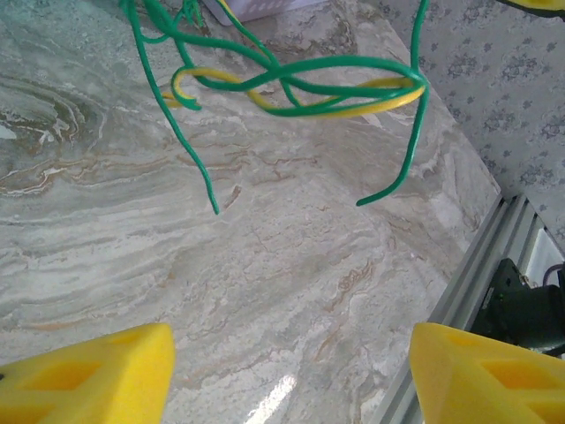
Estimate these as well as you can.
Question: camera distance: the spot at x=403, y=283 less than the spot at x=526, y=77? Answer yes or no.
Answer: Yes.

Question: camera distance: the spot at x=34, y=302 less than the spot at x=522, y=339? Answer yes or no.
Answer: Yes.

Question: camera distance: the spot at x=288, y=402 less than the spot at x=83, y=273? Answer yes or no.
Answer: No.

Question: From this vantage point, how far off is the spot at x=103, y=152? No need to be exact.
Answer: 220 millimetres.

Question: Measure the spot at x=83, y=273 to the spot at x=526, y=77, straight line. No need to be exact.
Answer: 667 millimetres.

